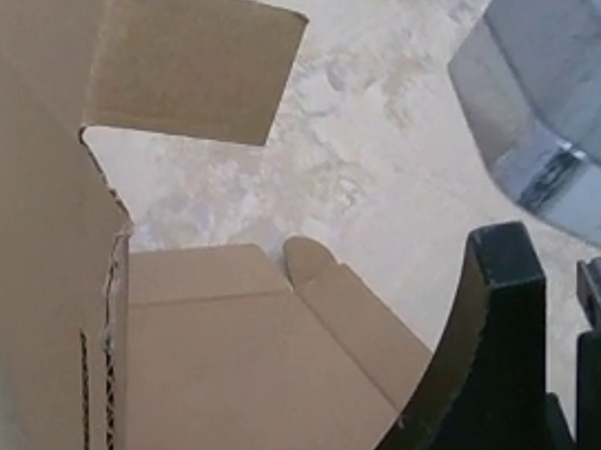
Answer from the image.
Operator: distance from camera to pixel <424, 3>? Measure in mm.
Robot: 608 millimeters
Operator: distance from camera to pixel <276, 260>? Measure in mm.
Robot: 445 millimeters
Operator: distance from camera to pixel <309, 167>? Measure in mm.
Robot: 490 millimeters
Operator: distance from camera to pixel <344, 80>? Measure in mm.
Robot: 539 millimeters
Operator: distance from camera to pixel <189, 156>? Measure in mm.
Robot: 463 millimeters
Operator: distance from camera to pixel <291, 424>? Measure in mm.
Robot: 375 millimeters
